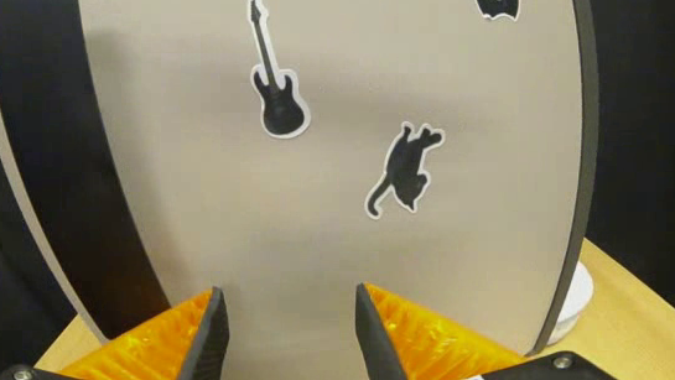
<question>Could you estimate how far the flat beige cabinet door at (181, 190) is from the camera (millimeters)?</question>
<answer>135 millimeters</answer>
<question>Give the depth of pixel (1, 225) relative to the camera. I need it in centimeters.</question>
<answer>66.4 centimeters</answer>
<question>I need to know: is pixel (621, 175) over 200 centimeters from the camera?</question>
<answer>no</answer>
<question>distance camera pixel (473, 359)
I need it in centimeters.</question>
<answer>10.3 centimeters</answer>
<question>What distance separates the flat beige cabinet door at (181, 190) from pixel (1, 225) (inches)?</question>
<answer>34.3 inches</answer>
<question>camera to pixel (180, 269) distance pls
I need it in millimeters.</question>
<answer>149 millimeters</answer>
